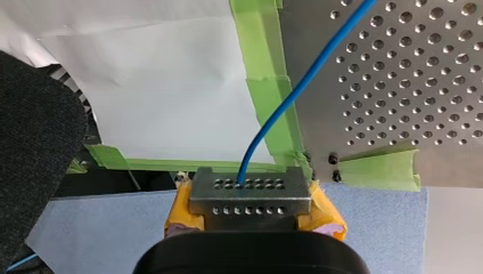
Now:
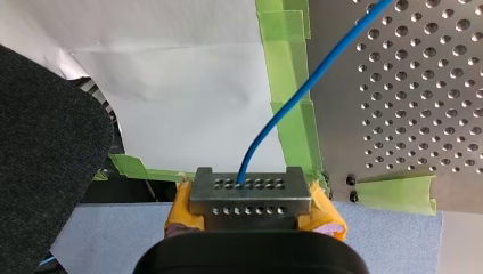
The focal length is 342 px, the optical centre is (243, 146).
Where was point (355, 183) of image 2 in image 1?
[338, 161]
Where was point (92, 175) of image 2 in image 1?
[67, 165]
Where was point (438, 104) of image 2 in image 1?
[417, 73]
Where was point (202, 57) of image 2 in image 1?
[172, 35]
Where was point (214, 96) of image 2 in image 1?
[188, 77]
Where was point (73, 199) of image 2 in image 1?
[47, 191]
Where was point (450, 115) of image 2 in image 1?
[430, 85]
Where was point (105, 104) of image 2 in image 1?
[78, 93]
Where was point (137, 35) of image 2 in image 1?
[103, 15]
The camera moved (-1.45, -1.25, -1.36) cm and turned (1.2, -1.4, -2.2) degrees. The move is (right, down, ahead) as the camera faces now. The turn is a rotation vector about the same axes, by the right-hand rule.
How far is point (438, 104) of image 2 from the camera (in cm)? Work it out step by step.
In image 1: (417, 73)
Lens distortion: small
With the camera's turn undone = (417, 73) rotated by (-1.2, 1.4, 2.2) degrees = (429, 87)
Parallax in y = 87 - 104 = -17 px
Pixels from centre = 87 - 146 = -59 px
Depth = (focal length * move down - pixels from centre * move ahead) / parallax = (342 * (-1.25) - (-59) * (-1.36)) / (-17) = (-427.5 - 80.24) / (-17) = -507.74 / (-17) = 29.9 cm
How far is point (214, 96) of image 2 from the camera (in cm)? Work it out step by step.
In image 1: (188, 77)
Lens distortion: small
With the camera's turn undone = (188, 77) rotated by (-1.2, 1.4, 2.2) degrees = (199, 83)
Parallax in x = 199 - 214 = -15 px
Pixels from centre = 199 - 243 = -44 px
Depth = (focal length * move right - pixels from centre * move ahead) / parallax = (342 * (-1.45) - (-44) * (-1.36)) / (-15) = (-495.9 - 59.84) / (-15) = -555.74 / (-15) = 37.0 cm
